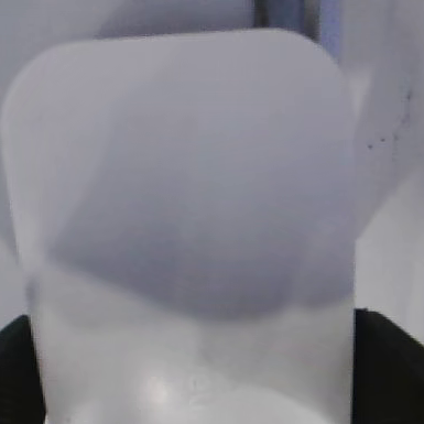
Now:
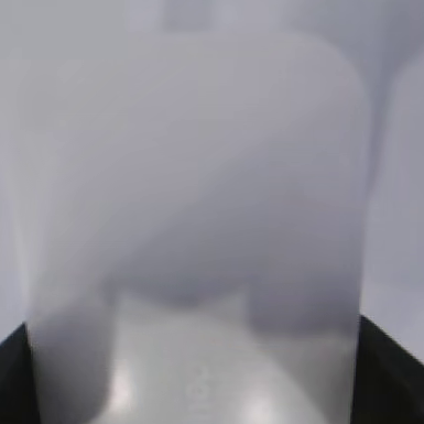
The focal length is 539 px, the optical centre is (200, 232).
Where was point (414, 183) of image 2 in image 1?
out of view
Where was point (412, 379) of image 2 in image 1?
on the gripper
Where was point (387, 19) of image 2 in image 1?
out of view
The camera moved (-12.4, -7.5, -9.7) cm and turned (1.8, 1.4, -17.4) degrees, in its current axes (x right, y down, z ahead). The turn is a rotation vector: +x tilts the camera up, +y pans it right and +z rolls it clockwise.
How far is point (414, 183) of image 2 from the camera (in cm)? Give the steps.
Same point in image 1: out of view, so can't triangulate
Depth by eye ~ 19.9 cm
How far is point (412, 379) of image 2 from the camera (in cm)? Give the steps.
Same point in image 1: it moves with the camera, so can't triangulate
Depth by eye ~ 8.8 cm
